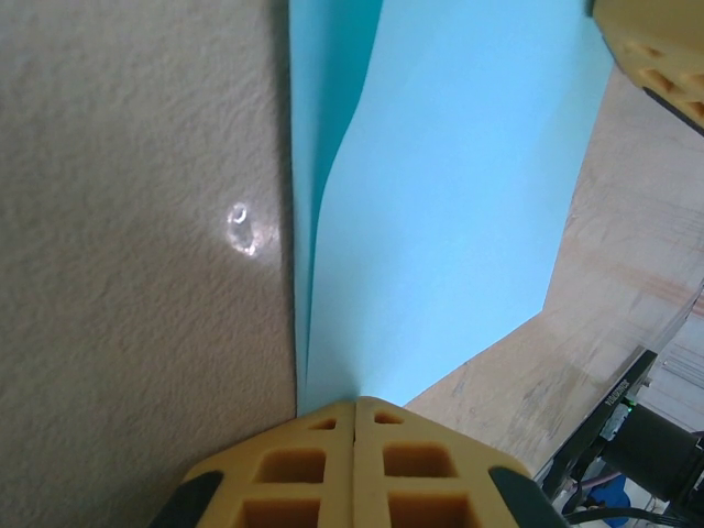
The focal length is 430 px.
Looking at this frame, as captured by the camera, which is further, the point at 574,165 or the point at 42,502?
the point at 574,165

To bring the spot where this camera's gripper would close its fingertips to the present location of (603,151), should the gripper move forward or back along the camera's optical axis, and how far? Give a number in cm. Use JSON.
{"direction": "forward", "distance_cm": 3.3}

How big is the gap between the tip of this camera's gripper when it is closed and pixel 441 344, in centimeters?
3.0

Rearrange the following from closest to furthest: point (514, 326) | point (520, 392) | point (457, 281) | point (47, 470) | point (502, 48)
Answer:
point (47, 470) → point (502, 48) → point (457, 281) → point (514, 326) → point (520, 392)

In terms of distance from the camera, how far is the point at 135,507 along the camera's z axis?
0.211ft

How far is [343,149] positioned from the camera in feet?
0.199

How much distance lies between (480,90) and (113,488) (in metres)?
0.084

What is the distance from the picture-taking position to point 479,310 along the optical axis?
11.5cm

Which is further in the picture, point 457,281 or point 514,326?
point 514,326

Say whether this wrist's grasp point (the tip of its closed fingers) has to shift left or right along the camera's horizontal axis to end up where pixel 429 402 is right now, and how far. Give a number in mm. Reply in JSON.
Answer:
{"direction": "right", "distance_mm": 22}

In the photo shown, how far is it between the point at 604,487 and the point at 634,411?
10.2cm

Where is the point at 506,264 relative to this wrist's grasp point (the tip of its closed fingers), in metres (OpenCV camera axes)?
(0.041, -0.033, 0.019)

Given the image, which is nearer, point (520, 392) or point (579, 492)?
point (520, 392)

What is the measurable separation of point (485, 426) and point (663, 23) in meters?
0.141

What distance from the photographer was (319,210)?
0.063 meters

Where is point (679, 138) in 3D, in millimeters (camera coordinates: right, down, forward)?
(138, -51, 176)

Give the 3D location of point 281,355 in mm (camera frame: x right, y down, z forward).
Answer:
(-11, 16, 71)

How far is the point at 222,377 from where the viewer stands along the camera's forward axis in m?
0.065

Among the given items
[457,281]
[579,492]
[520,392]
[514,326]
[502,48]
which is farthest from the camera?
[579,492]

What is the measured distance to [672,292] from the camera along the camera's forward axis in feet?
1.241

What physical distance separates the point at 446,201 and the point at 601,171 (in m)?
0.081

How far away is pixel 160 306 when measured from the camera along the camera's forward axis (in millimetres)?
53

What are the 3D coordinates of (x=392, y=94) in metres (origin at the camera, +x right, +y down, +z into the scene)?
(0.006, -0.024, 0.062)

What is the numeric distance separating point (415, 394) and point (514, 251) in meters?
0.045

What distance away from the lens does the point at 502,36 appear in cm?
7.1

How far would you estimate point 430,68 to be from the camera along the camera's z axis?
0.064 meters

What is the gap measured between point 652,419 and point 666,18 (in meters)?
0.404
